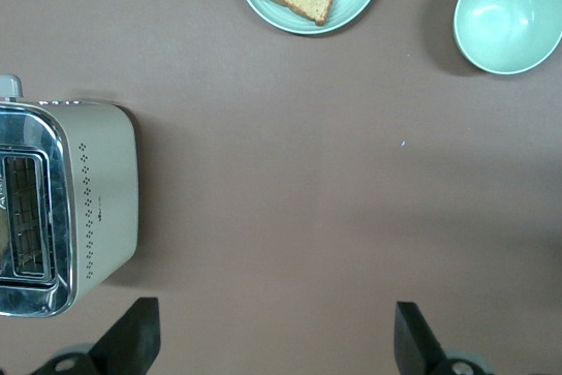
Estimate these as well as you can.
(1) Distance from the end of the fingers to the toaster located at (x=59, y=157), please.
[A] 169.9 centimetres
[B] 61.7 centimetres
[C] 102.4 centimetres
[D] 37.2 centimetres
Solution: D
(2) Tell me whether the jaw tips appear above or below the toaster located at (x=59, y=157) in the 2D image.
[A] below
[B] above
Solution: A
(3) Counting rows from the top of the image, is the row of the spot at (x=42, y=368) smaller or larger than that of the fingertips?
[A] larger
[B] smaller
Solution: A
